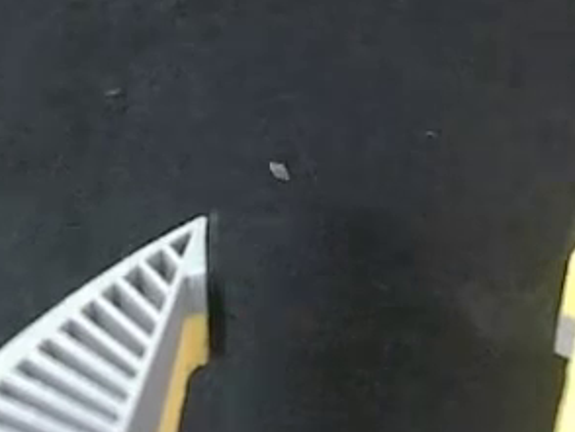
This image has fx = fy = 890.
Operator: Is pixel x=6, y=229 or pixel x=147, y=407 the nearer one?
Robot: Pixel x=147, y=407.
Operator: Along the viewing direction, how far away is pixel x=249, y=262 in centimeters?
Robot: About 16.5 cm.
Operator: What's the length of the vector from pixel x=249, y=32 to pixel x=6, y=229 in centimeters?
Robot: About 5.9 cm.
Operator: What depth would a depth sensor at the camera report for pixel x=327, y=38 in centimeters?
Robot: About 17.2 cm.
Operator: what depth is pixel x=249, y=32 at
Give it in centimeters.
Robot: About 17.2 cm.
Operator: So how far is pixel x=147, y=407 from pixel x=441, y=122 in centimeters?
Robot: About 9.0 cm.
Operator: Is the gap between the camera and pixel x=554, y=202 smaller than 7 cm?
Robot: No.
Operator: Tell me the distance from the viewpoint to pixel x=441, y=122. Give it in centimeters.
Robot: About 17.0 cm.
